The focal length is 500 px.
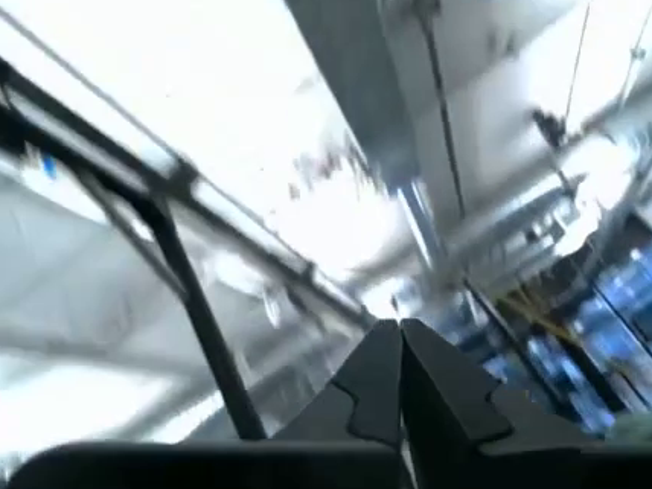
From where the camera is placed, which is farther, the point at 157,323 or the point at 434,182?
the point at 434,182

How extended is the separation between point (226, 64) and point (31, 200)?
3.816 feet

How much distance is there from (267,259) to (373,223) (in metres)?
1.649

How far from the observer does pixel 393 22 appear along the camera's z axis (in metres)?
2.645

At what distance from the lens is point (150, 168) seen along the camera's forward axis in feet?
5.154

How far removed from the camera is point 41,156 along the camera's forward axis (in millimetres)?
810

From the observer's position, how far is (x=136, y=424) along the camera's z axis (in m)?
4.553

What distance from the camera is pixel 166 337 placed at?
3.834m

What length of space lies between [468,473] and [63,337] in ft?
12.048

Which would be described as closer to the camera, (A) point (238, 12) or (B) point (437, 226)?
(A) point (238, 12)

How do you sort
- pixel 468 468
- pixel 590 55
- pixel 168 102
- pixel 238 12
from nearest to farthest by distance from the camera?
pixel 468 468 → pixel 238 12 → pixel 168 102 → pixel 590 55

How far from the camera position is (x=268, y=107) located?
2.561 metres

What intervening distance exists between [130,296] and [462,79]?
8.573 ft

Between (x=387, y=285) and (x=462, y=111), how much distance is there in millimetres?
1872

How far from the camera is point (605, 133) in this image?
4.416m

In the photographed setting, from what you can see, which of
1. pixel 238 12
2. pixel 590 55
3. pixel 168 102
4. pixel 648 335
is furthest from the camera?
pixel 648 335

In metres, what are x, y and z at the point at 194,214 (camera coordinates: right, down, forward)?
(-0.480, -0.111, 1.852)

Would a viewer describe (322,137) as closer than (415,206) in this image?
Yes

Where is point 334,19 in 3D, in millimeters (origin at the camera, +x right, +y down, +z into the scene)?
(41, -985, 2171)

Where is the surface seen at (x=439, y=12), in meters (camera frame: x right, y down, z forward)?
(0.637, -1.292, 2.730)

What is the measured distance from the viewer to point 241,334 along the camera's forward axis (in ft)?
14.417

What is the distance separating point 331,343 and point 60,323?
263.7cm

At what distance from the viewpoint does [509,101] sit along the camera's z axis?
3.607 metres
